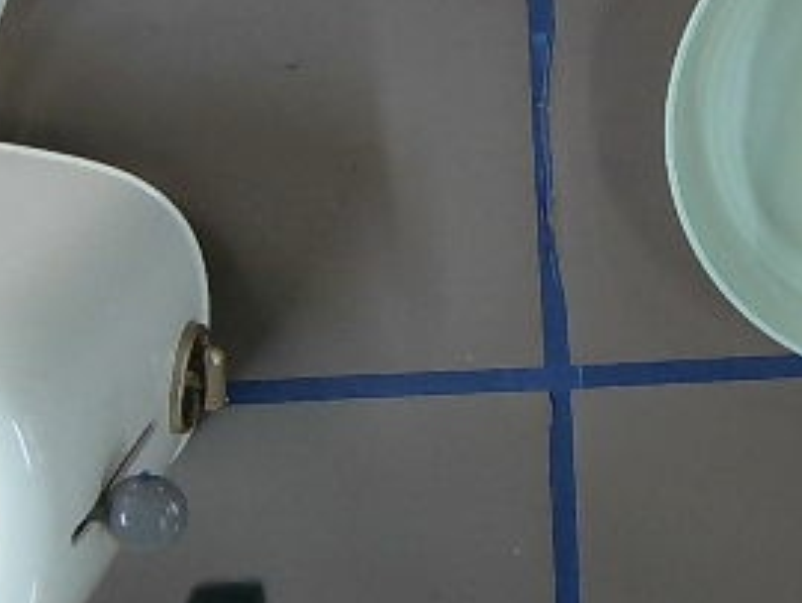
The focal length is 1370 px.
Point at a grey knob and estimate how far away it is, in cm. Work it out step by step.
Position in the image: (144, 521)
Edge pixels: (105, 512), (185, 512)
Size in pixels = 185 - 105 = 80 px
Real size: about 2.2 cm
Depth = focal length * real size / size in pixels = 1370 * 2.2 / 80 = 37.7 cm
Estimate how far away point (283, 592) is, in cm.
56.0
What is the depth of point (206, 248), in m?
0.523
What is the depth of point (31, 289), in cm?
41.0
